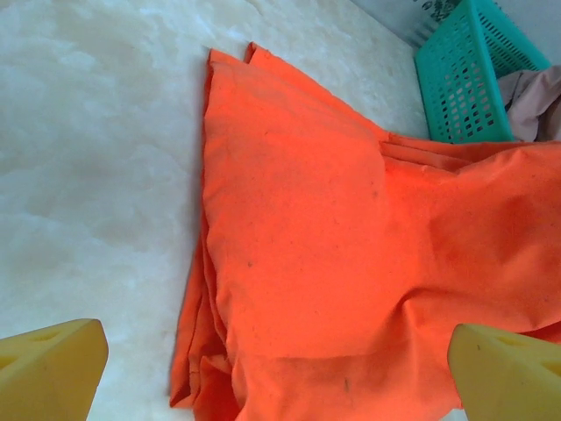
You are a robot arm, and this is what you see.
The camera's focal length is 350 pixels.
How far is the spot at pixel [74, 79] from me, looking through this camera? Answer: 22.1 cm.
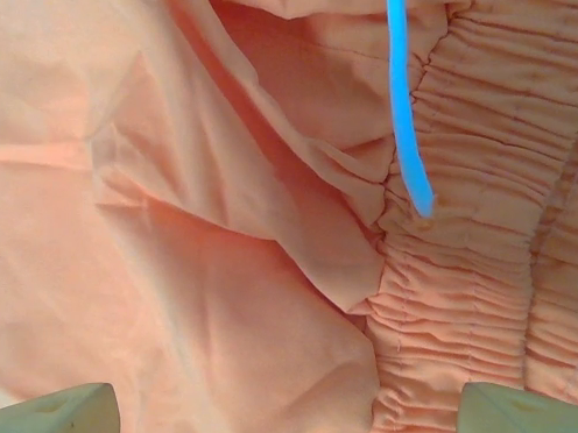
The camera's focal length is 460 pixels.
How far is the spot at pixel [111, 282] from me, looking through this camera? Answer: 18.2 cm.
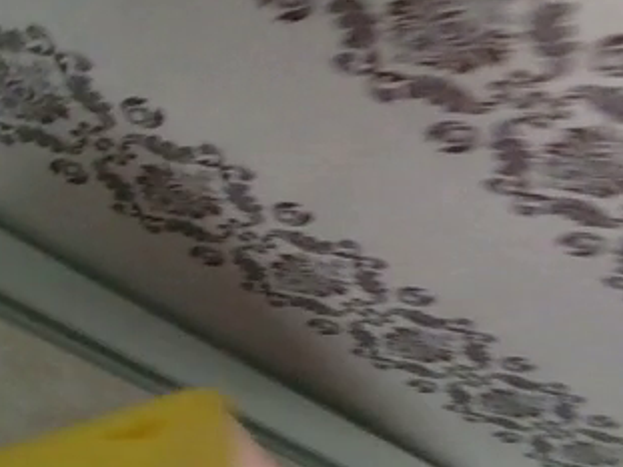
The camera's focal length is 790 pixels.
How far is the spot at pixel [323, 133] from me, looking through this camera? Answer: 23.0 cm.
